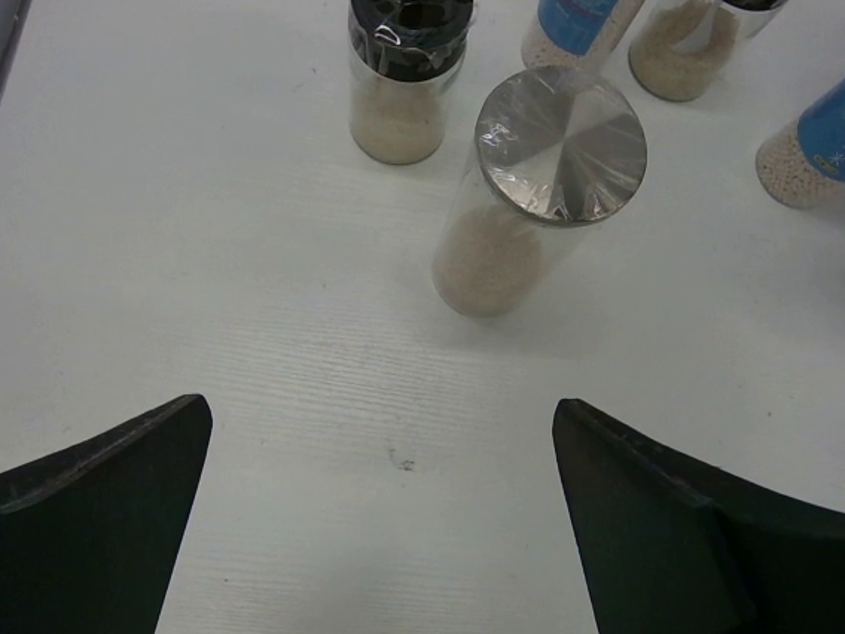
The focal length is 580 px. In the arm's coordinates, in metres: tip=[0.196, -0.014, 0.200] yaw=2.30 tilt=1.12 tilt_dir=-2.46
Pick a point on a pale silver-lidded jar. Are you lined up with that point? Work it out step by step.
Pale silver-lidded jar: pixel (560, 151)
Spot straight below the gripper: (363, 450)
Offset right in the image ≈ 0.069 m
Offset up in the image ≈ 0.104 m
Image right, in the arm's axes = (cos(yaw), sin(yaw)) = (cos(2.30), sin(2.30)) = (-0.666, 0.746)
Image up, in the arm's axes = (-sin(yaw), cos(yaw)) = (-0.746, -0.666)
Move = offset right × image right + offset up × image up = 0.069 × (-0.666, 0.746) + 0.104 × (-0.746, -0.666) = (-0.124, -0.018) m
New position = tip + move = (0.196, -0.014) + (-0.124, -0.018) = (0.072, -0.032) m
Distance to move = √((-0.124)² + (-0.018)²) = 0.125 m
Lined up (within 0.02 m)? 0.125 ≥ 0.02, so no
